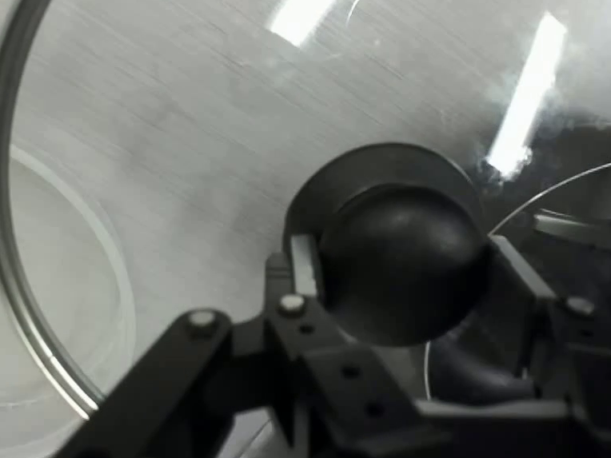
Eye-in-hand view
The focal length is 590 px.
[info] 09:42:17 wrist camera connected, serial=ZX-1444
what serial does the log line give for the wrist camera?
ZX-1444
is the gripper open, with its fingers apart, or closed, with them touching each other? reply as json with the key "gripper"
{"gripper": "open"}
Quick one: depth of the domed black knob @ (x=407, y=264)?
15.0 cm
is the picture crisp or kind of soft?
kind of soft and blurry
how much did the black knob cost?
i can't tell its price from a photo.
What's the camera depth reading for the point at (x=109, y=18)?
35.8 cm
